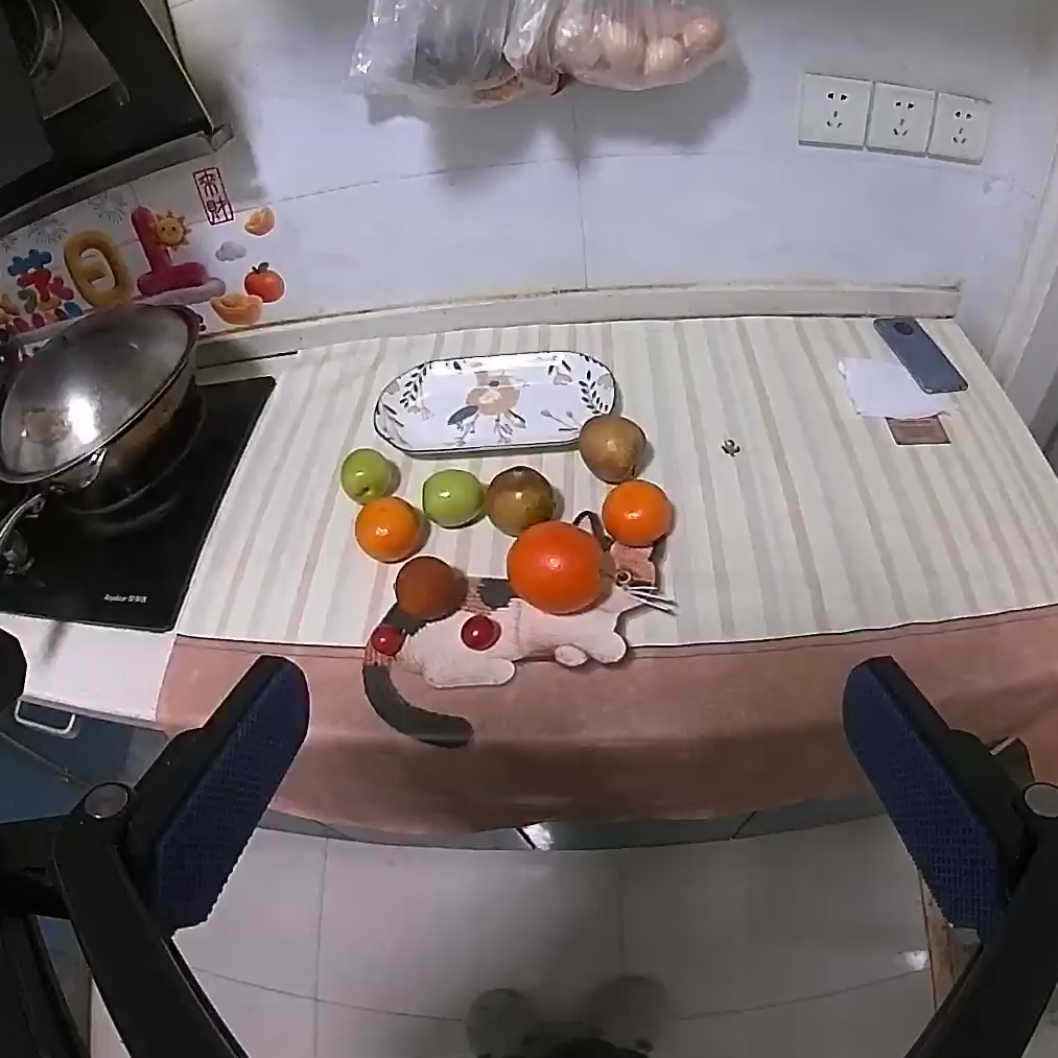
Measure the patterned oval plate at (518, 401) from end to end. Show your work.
Real size ≈ 27.7 cm
Edge pixels: (374, 410), (615, 396)
Size in pixels = √((615 − 374)² + (410 − 396)²) = 241 px
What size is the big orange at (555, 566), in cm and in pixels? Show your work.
Real size ≈ 8.5 cm
Edge pixels: (515, 540), (601, 596)
Size in pixels = √((601 − 515)² + (596 − 540)²) = 103 px
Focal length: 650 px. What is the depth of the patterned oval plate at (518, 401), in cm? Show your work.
Depth = focal length × real size / size in pixels = 650 × 27.7 / 241 = 74.7 cm
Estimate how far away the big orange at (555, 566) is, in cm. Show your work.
Depth = focal length × real size / size in pixels = 650 × 8.5 / 103 = 53.6 cm
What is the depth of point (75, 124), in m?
0.49
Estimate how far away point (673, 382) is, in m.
0.75
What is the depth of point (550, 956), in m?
0.92
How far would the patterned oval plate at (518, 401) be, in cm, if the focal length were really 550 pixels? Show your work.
Depth = focal length × real size / size in pixels = 550 × 27.7 / 241 = 63.2 cm
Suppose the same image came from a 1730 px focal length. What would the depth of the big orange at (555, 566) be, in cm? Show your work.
Depth = focal length × real size / size in pixels = 1730 × 8.5 / 103 = 142.8 cm
